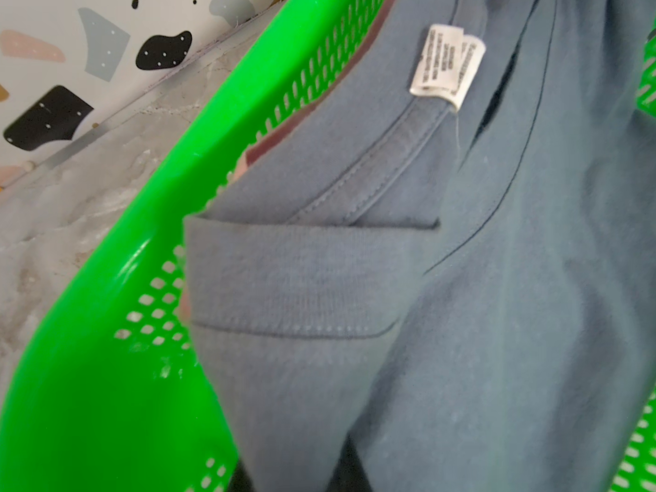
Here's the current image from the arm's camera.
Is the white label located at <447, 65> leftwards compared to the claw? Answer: No
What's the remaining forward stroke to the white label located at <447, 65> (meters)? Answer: Approx. 0.056 meters
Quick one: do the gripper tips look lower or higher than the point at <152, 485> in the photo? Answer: Higher
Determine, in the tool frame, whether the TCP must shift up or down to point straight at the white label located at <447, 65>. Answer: Up
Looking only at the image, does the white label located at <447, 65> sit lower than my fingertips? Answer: No
